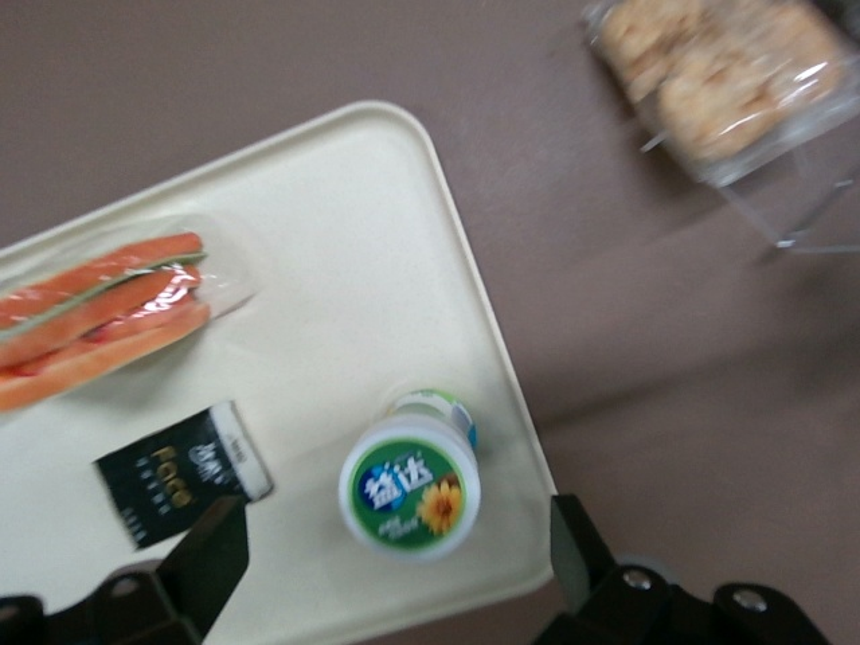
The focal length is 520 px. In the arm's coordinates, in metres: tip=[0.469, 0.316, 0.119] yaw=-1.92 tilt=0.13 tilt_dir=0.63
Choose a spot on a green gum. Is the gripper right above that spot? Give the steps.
Green gum: at (410, 484)
Spot straight below the gripper: (416, 471)
Gap right in the image ≈ -0.002 m
Gap up in the image ≈ -0.005 m
Image right, in the arm's axes = (cos(yaw), sin(yaw)) = (cos(-1.92), sin(-1.92)) = (-0.342, -0.940)
Image up, in the arm's axes = (-sin(yaw), cos(yaw)) = (0.940, -0.342)
Move = gap right × image right + gap up × image up = -0.002 × (-0.342, -0.940) + (-0.005) × (0.940, -0.342) = (-0.004, 0.004) m
New position = tip + move = (0.469, 0.316) + (-0.004, 0.004) = (0.465, 0.320) m
Distance to move = √((-0.004)² + 0.004²) = 0.006 m
Lined up (within 0.02 m)? 0.006 < 0.02, so yes
